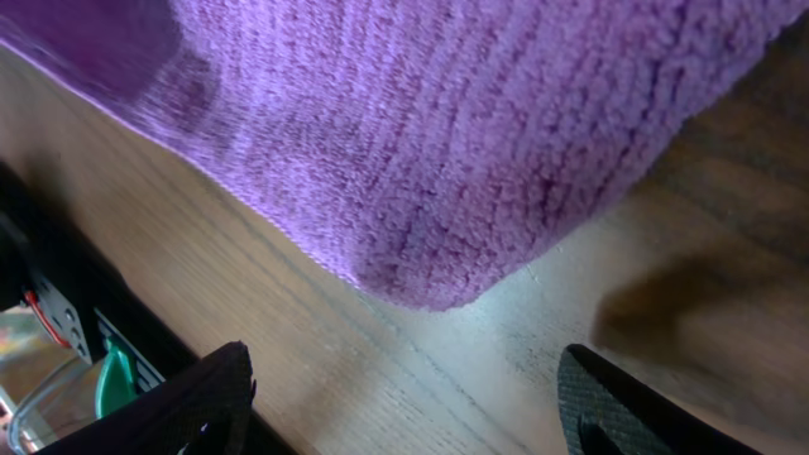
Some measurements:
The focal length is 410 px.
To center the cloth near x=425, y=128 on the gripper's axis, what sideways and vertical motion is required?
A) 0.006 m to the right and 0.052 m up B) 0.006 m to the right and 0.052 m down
A)

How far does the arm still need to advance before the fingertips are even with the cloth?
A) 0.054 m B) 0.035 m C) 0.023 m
C)

